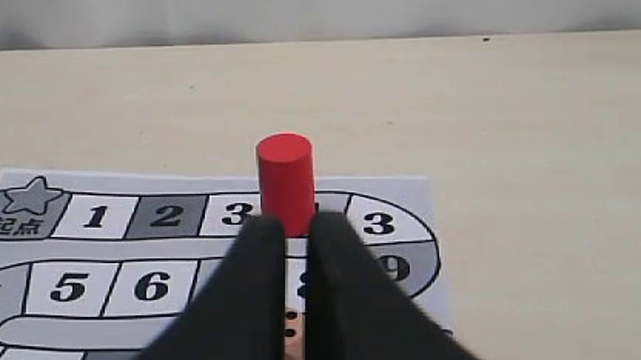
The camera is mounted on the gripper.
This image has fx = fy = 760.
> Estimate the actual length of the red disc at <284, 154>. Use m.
0.061 metres
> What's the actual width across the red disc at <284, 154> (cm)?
3.2 centimetres
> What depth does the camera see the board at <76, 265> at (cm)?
45.0 centimetres
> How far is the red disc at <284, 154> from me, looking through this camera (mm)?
446 millimetres
